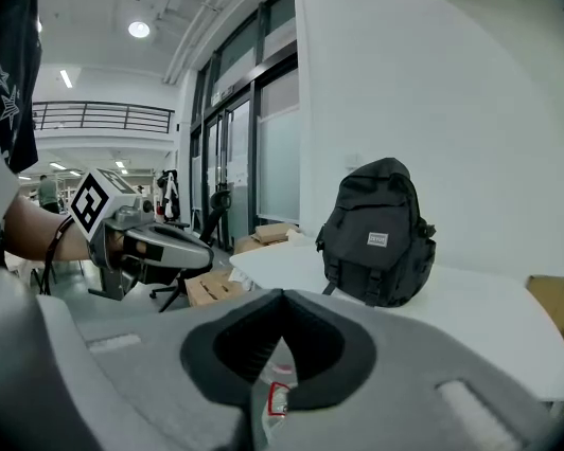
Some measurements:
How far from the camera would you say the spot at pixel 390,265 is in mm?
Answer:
319 millimetres
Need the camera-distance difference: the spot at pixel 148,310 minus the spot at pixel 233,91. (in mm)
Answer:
-683 millimetres
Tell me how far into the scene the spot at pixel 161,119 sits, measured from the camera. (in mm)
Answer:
3190 millimetres
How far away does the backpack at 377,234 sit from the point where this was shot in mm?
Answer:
356 millimetres
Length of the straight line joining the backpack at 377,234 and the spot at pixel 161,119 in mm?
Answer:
5379 millimetres
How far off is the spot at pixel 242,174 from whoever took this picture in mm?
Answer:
1993 millimetres
